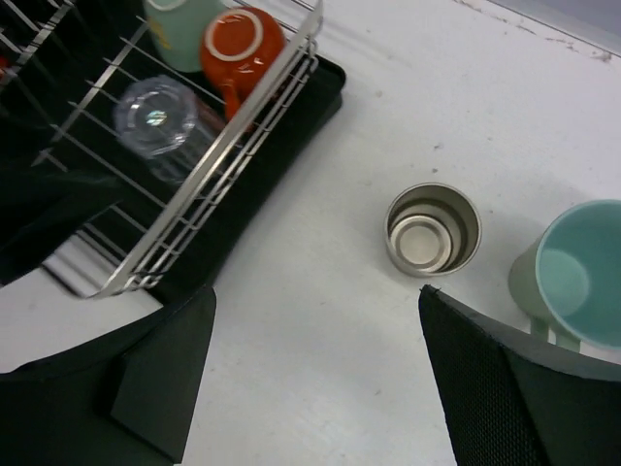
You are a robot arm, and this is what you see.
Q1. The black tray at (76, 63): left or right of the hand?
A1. Left

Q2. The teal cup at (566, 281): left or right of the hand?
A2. Right

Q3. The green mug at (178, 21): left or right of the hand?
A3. Left

